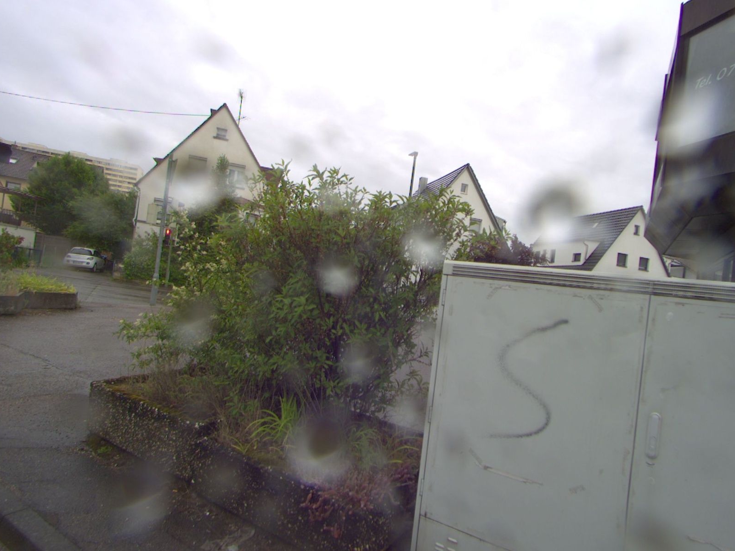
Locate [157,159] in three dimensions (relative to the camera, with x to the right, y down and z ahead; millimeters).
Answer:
(-14040, -7464, 30900)

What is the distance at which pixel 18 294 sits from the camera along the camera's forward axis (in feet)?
26.9

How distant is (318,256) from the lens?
103 inches

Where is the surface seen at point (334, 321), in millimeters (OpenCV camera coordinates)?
(-206, 277, 2835)

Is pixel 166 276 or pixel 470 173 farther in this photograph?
pixel 166 276

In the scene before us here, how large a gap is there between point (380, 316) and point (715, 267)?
10.5 m

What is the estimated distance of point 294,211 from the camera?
2.97 m

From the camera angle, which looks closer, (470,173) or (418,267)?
(470,173)

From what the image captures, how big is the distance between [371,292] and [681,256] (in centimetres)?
1322

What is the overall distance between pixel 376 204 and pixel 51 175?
43507 mm

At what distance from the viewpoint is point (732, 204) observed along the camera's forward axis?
7.64 m

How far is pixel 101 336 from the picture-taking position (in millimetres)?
7188

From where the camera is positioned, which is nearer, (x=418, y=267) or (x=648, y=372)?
(x=648, y=372)

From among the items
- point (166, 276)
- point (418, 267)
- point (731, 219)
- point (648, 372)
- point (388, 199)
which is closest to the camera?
point (648, 372)

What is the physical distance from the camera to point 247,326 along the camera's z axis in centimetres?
344

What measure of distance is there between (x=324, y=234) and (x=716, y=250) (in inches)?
432

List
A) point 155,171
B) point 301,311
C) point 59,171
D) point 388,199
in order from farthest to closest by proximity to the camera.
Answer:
point 59,171, point 155,171, point 388,199, point 301,311

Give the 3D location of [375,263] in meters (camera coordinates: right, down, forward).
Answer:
(0.07, -0.09, 3.39)

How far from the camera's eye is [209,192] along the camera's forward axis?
25639mm

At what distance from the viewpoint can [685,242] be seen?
10927 millimetres

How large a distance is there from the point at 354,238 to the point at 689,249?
476 inches

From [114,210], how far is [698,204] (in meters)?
32.5

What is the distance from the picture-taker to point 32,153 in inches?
2037
